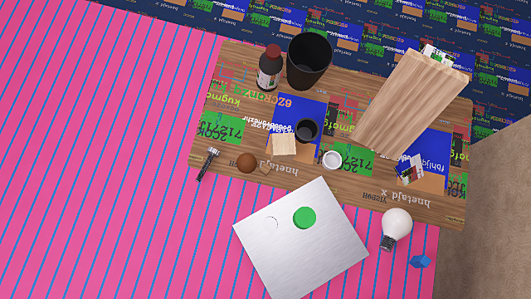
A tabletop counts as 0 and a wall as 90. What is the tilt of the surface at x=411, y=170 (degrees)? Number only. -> 37
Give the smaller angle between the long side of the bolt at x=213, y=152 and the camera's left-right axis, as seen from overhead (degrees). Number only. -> 64
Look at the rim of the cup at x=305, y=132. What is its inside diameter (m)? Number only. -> 0.04
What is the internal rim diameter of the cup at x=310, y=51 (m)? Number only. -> 0.09
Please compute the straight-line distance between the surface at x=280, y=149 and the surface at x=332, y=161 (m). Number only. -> 0.12
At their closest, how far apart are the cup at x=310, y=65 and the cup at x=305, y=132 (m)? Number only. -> 0.07
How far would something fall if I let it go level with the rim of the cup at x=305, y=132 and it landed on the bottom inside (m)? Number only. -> 0.03
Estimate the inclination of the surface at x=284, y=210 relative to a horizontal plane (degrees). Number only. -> 0
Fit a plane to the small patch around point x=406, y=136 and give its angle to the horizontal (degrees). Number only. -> 71
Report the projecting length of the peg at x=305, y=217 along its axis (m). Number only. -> 0.03
